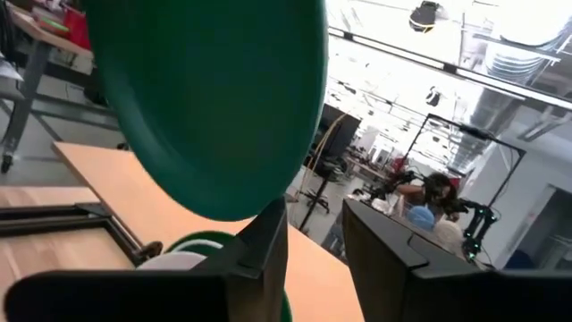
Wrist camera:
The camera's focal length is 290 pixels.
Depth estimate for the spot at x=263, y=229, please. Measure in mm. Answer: Somewhere near 77 mm.
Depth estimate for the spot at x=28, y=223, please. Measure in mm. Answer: Somewhere near 565 mm.
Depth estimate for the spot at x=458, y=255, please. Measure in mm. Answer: Somewhere near 2134 mm.
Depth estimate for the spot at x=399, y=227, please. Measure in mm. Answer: Somewhere near 78 mm.
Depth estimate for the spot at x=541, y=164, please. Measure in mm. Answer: Somewhere near 4550 mm.
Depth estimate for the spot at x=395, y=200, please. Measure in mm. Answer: Somewhere near 2607 mm.
